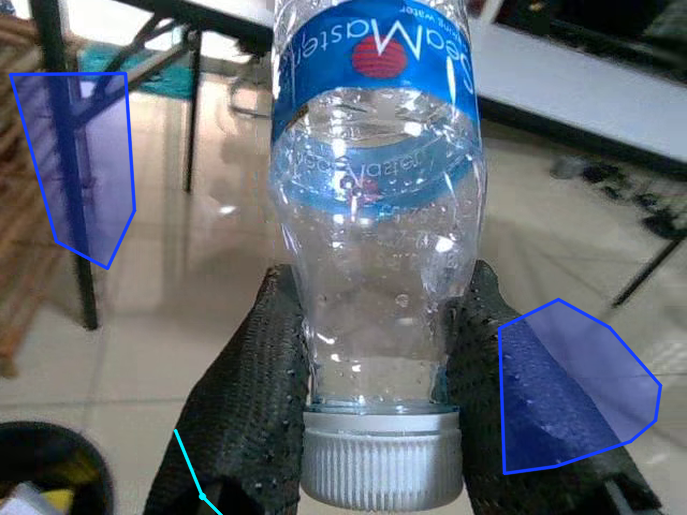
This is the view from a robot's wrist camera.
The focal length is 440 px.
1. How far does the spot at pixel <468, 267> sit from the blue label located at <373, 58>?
Approx. 0.04 meters.
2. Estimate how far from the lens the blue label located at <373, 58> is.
Approx. 0.08 meters.
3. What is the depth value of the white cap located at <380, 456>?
Approx. 0.07 meters.
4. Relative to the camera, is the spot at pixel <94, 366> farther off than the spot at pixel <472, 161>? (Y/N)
Y.
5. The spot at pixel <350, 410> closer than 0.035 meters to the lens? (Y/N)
N.
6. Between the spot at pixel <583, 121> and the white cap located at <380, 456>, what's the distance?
Approx. 0.64 meters.
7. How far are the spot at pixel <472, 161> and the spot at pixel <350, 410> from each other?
Approx. 0.05 meters.
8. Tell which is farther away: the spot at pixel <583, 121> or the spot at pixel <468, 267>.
The spot at pixel <583, 121>.
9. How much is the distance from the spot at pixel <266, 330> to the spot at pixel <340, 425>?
Approx. 0.02 meters.
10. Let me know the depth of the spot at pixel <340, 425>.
Approx. 0.07 meters.
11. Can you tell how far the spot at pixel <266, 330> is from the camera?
Approx. 0.07 meters.
